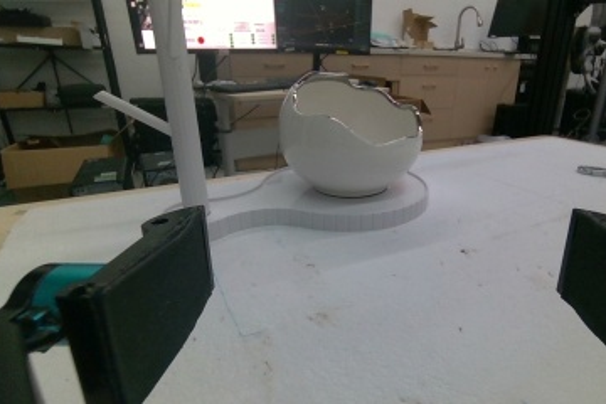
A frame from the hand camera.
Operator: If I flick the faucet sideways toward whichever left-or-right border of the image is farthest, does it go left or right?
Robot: left
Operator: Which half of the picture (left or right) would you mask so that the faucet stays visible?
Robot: left
